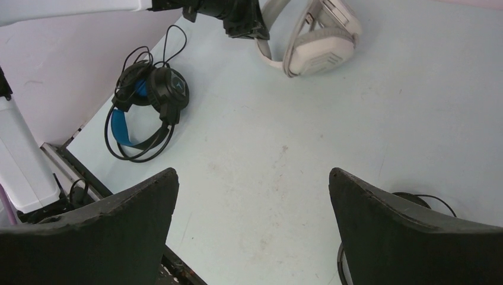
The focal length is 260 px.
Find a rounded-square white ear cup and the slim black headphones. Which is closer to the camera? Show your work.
Rounded-square white ear cup: at (324, 47), depth ≈ 42.6 cm
Slim black headphones: at (150, 85), depth ≈ 51.9 cm
Compare the depths: 42.6 < 51.9
Closer to the camera: rounded-square white ear cup
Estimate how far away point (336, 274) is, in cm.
37.5
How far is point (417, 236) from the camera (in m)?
0.067
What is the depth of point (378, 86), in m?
0.482
